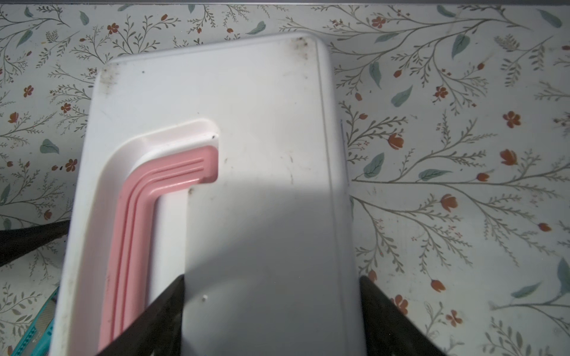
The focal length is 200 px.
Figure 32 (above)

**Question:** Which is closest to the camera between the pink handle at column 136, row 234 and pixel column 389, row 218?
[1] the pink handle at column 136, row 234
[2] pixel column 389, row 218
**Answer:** 1

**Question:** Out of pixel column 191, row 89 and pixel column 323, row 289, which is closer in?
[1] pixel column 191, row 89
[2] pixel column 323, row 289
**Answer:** 2

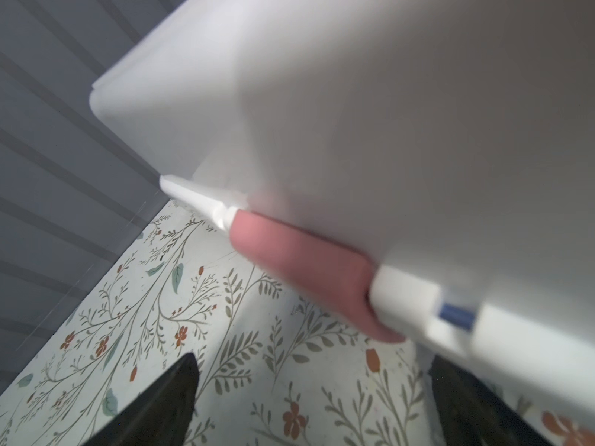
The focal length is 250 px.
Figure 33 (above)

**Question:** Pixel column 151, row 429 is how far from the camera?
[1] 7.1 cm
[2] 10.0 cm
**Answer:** 1

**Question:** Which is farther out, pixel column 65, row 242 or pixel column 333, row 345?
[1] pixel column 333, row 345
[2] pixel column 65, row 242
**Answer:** 2

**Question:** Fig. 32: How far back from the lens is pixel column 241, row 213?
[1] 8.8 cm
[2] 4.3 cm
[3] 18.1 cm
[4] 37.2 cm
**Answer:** 1

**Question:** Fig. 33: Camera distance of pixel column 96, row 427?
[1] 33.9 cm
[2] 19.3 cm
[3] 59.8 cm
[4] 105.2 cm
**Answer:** 2

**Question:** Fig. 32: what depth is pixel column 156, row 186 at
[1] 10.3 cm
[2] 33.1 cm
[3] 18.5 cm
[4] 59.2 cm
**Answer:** 1

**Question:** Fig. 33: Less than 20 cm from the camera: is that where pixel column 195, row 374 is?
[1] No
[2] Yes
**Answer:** 2

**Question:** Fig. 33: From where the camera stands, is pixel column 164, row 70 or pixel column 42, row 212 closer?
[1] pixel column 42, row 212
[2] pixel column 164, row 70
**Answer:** 2

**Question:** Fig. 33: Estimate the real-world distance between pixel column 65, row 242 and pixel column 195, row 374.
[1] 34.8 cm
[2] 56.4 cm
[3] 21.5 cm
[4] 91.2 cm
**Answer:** 1

